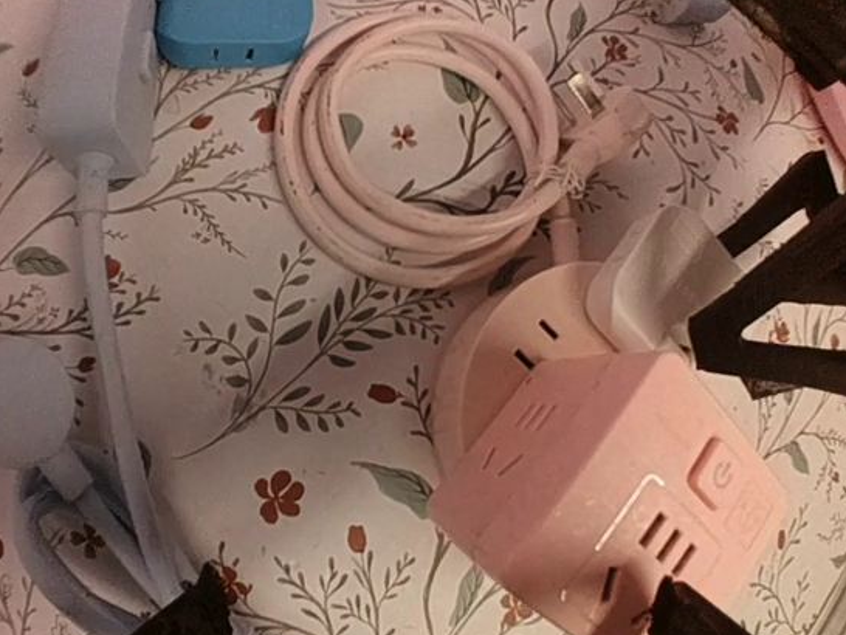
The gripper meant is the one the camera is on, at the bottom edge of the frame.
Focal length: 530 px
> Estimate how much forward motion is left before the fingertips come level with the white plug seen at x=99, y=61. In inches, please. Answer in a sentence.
The remaining forward travel before the fingers are even with the white plug seen at x=99, y=61 is 2.9 in.
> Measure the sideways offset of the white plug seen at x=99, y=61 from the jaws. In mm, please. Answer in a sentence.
I need to move sideways to line up with the white plug seen at x=99, y=61, and the move is 97 mm to the left.
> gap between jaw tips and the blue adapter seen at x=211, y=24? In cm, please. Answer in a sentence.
The Euclidean distance from the gripper fingertips to the blue adapter seen at x=211, y=24 is 18.9 cm.
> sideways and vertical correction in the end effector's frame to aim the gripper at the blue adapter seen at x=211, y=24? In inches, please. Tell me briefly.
Shift 3.1 in to the left and 4.9 in up.
